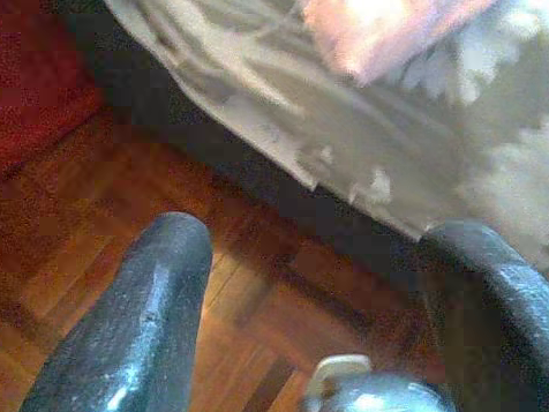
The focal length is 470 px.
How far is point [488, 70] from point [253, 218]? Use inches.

approximately 15.2 inches

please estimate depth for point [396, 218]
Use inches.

approximately 14.3 inches

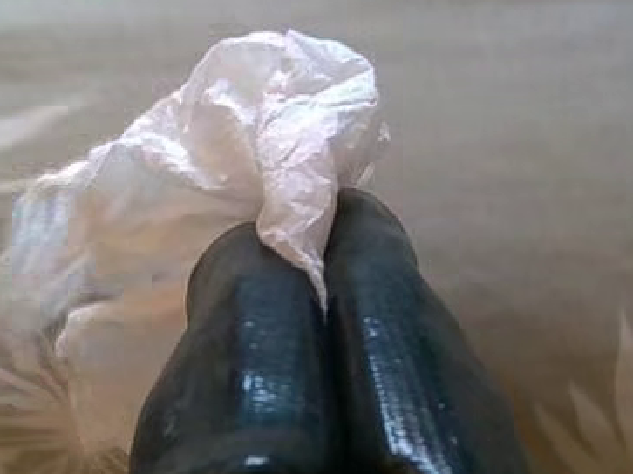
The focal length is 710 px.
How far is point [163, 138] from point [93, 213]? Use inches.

approximately 0.9 inches

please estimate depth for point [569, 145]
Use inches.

approximately 6.4 inches

